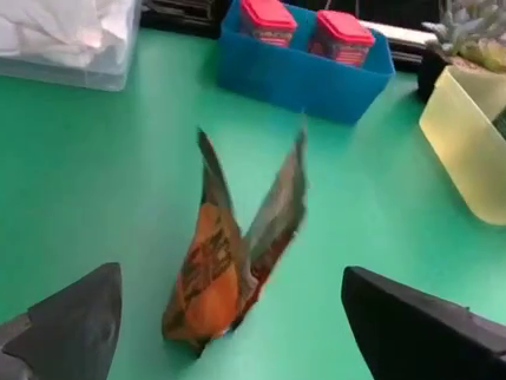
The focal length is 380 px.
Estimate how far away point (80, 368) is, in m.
0.076
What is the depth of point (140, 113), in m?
0.386
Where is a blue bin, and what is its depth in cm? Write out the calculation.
Location: (277, 74)
Edges: (220, 35), (385, 86)
Span in the image = sqrt((385 - 220)^2 + (86 - 35)^2) = 173 px
True span ≈ 18.0 cm
Depth = focal length * true span / span in the image = 380 * 18.0 / 173 = 39.5 cm
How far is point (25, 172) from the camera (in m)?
0.308
